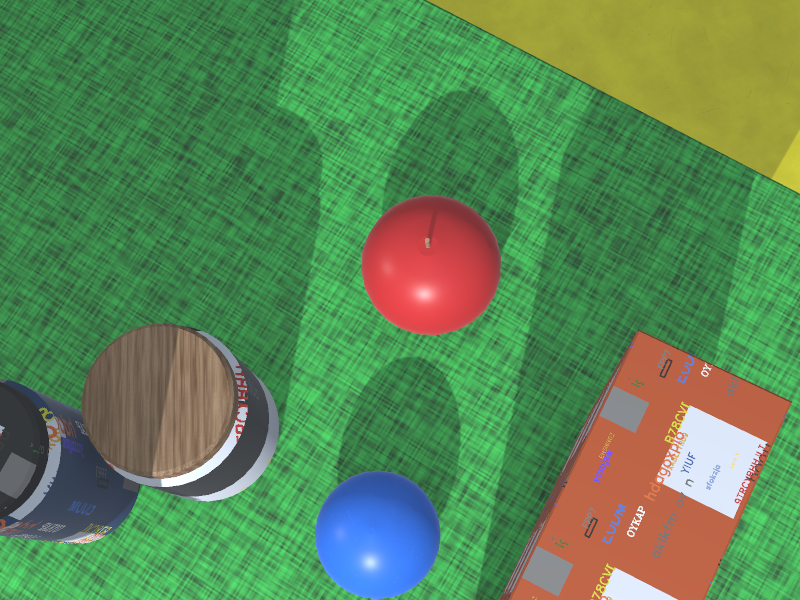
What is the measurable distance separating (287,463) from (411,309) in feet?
0.397

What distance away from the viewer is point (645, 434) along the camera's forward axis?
42.3 cm

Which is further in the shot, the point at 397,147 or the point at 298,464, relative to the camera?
the point at 397,147

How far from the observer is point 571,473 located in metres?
0.421

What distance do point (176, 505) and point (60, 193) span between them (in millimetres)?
209

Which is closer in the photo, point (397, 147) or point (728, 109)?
point (397, 147)

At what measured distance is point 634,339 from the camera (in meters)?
0.433

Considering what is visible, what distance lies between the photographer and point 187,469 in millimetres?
533

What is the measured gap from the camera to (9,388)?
1.663ft

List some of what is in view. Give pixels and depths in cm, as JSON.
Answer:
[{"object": "ball", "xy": [377, 534], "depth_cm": 56.0}]

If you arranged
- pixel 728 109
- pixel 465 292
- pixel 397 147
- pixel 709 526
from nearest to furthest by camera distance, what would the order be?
1. pixel 709 526
2. pixel 465 292
3. pixel 397 147
4. pixel 728 109

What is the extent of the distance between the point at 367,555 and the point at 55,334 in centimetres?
24.5

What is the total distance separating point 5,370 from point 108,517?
124 millimetres

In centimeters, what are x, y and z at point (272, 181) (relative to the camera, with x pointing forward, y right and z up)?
(68.5, -7.8, 7.3)

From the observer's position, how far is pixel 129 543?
0.635m

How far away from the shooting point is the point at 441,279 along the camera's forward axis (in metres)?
0.590

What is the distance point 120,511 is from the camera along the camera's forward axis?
618 millimetres

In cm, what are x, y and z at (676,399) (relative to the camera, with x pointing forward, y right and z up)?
(42.5, 10.6, -3.8)
